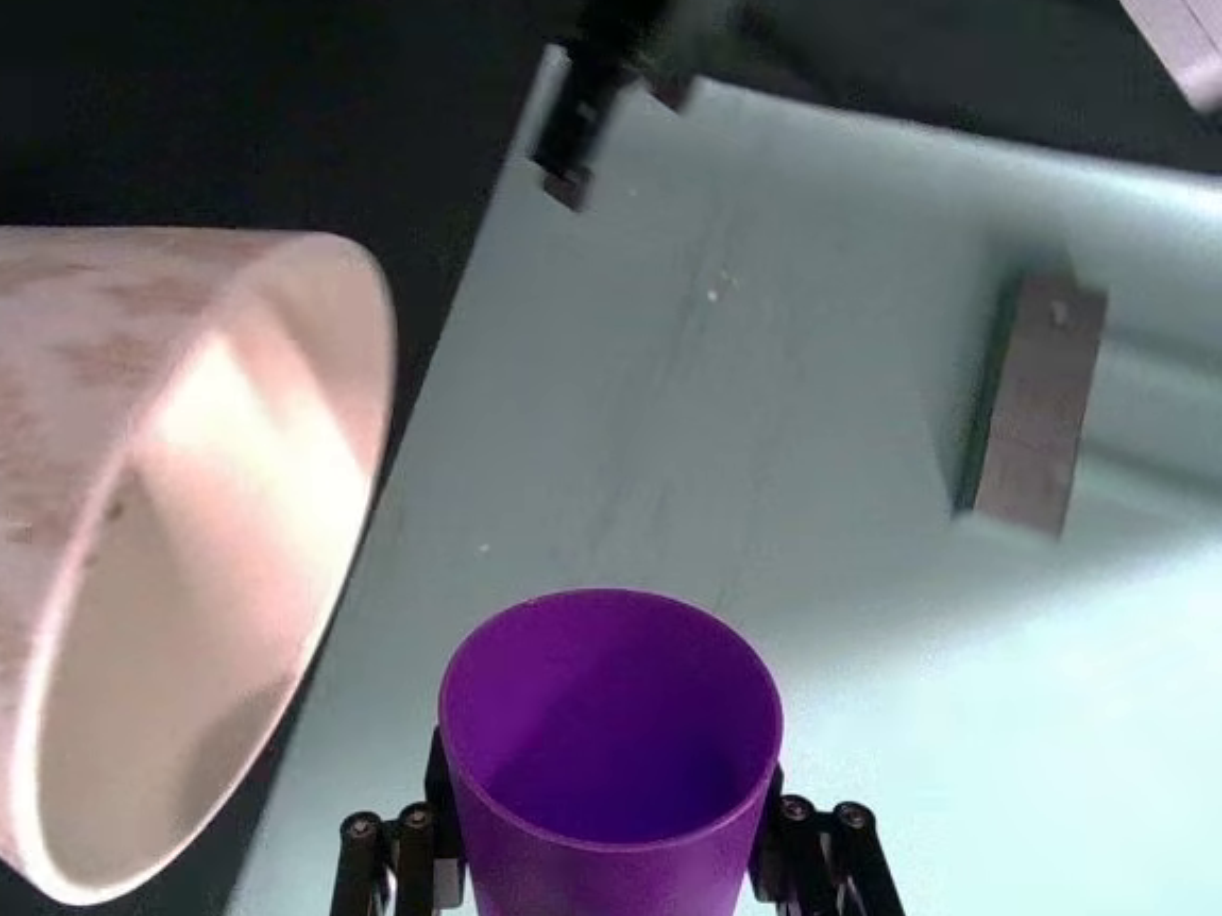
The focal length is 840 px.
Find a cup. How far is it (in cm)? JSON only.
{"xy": [124, 426], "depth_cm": 11.3}
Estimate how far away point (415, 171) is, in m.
0.421
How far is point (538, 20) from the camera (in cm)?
55.3
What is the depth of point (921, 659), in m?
0.807
